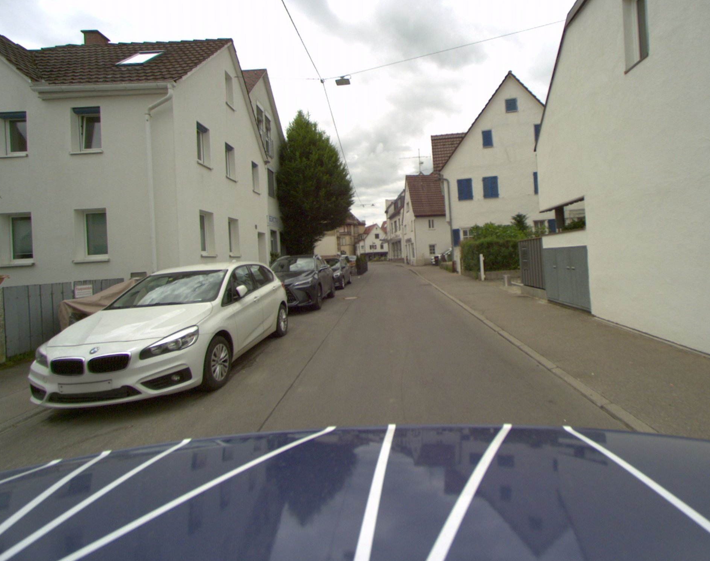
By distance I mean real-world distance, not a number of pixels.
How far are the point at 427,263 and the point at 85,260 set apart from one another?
28.0 meters

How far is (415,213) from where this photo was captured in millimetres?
33132

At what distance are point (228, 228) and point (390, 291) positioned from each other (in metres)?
6.46

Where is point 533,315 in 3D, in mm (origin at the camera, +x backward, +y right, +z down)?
(-7299, 4009, 773)

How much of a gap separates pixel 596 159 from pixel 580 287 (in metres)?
2.41

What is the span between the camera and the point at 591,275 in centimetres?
573

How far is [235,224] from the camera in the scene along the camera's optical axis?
12.0m

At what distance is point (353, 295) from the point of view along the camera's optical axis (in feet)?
45.7

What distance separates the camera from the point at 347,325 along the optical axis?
8221mm

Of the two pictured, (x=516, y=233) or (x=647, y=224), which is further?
(x=516, y=233)

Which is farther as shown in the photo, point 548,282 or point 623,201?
point 548,282

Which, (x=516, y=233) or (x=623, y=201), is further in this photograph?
(x=516, y=233)

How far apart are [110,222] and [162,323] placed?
5851mm

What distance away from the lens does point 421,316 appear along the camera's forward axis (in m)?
8.56

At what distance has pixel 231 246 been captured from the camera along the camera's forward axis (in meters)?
12.0

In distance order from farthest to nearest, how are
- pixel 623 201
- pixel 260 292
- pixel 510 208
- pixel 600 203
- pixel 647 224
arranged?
1. pixel 510 208
2. pixel 260 292
3. pixel 600 203
4. pixel 623 201
5. pixel 647 224

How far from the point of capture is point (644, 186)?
4230 millimetres

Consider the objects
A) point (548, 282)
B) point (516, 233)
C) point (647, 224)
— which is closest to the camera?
point (647, 224)

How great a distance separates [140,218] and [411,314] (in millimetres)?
6988

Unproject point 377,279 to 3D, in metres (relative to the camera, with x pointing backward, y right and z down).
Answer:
(-21.12, 1.48, -0.10)

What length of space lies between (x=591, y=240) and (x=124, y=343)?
703 cm

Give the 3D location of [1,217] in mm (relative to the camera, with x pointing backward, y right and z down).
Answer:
(-9001, -8276, -1528)

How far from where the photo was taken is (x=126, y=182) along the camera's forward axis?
28.4 ft
